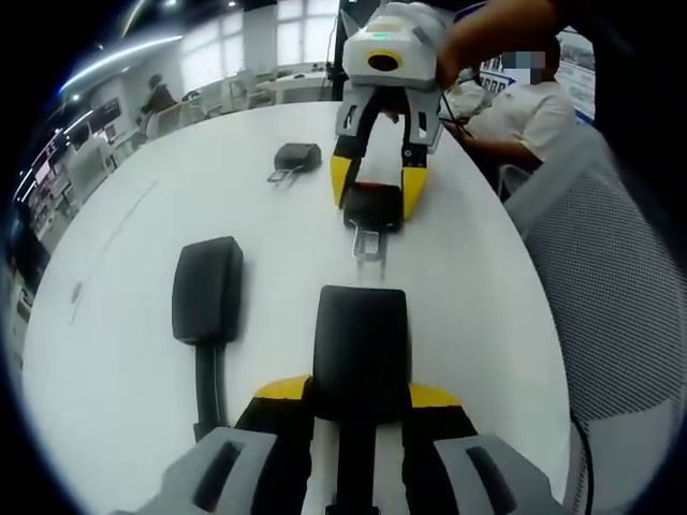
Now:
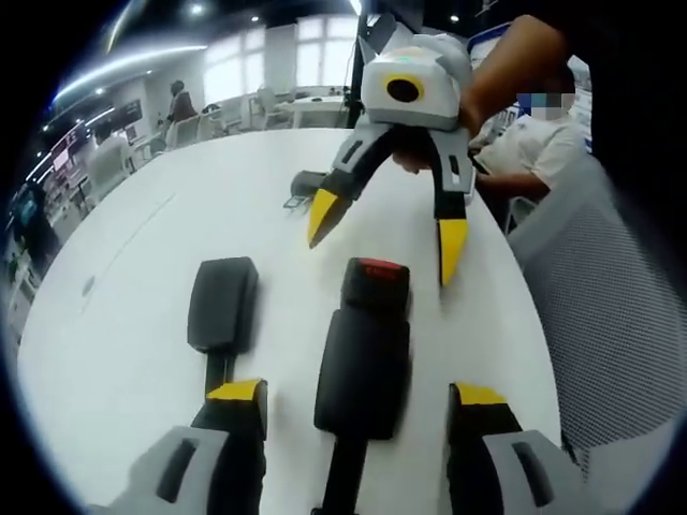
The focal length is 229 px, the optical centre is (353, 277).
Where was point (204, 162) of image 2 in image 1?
[185, 147]
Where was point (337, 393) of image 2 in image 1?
[334, 377]
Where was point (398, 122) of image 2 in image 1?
[381, 85]
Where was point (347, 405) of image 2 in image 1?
[346, 390]
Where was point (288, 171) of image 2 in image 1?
[271, 145]
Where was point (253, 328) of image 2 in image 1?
[241, 312]
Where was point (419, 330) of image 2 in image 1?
[418, 303]
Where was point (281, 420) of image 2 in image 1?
hidden
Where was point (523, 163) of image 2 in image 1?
[512, 132]
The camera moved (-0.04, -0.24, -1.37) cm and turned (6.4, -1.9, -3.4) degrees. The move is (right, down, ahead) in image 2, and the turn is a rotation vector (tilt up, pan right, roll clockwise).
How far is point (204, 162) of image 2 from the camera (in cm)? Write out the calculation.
In image 1: (185, 147)
Lens distortion: too large to triangulate
Depth by eye ≈ 43.8 cm
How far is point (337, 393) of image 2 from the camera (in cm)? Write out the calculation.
In image 1: (334, 377)
Lens distortion: too large to triangulate
Depth by eye ≈ 11.5 cm
